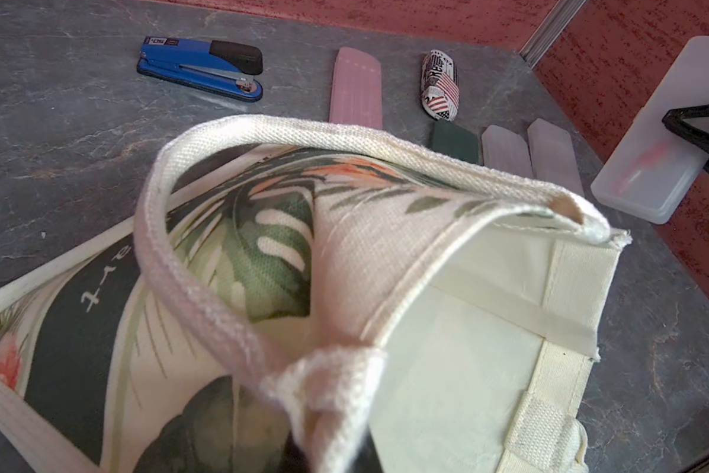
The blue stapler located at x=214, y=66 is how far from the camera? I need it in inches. 19.8 in
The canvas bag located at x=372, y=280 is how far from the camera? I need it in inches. 3.4 in
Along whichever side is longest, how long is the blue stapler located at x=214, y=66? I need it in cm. 14.0 cm
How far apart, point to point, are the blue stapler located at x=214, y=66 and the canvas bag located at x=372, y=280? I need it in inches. 18.6 in
